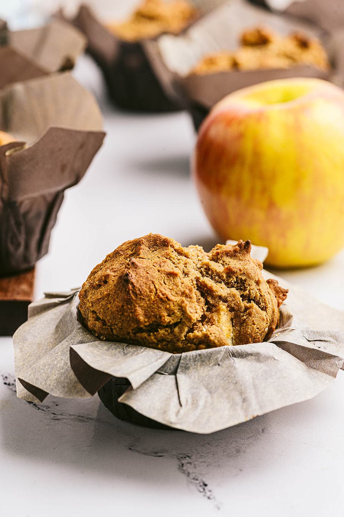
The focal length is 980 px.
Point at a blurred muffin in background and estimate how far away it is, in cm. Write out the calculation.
Location: (266, 53)
Opposite edges: (192, 69), (322, 47)
Apparent size = sqrt((322 - 192)**2 + (69 - 47)**2) = 132 px
Physical size ~ 7.7 cm
Distance = focal length * physical size / apparent size = 980 * 7.7 / 132 = 57.2 cm
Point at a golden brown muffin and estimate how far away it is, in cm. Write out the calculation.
Location: (180, 295)
Opposite edges: (80, 292), (283, 298)
Apparent size = sqrt((283 - 80)**2 + (298 - 292)**2) = 203 px
Physical size ~ 6.8 cm
Distance = focal length * physical size / apparent size = 980 * 6.8 / 203 = 32.8 cm
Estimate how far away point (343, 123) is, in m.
0.419
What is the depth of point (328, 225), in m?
0.421
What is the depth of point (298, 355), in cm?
32.4
